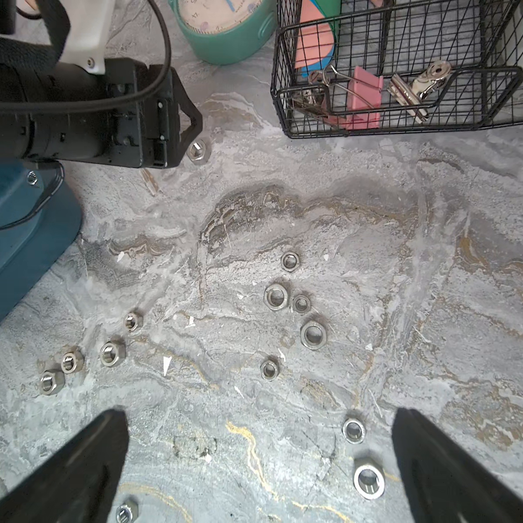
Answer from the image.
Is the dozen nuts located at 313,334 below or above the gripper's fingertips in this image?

Above

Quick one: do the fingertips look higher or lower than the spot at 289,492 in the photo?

Higher

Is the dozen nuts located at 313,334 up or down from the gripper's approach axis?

down

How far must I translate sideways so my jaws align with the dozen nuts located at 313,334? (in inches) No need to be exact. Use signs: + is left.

-2

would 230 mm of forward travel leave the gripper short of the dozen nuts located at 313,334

No

